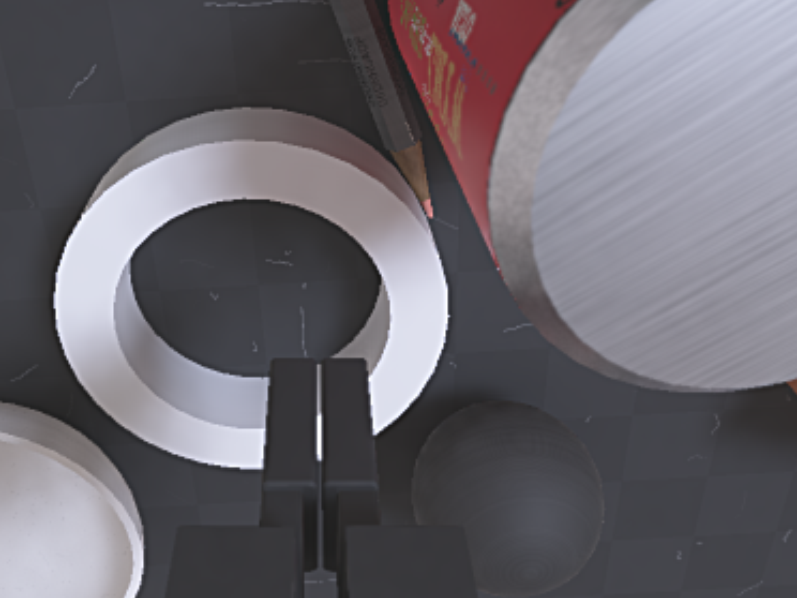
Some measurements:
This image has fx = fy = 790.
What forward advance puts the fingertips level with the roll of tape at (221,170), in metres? 0.060 metres
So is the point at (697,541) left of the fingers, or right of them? right
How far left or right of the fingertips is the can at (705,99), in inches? right by 1.6 inches
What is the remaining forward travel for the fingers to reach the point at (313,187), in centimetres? 6.1 centimetres
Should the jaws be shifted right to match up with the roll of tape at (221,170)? no
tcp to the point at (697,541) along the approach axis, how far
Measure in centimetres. 8.2 centimetres
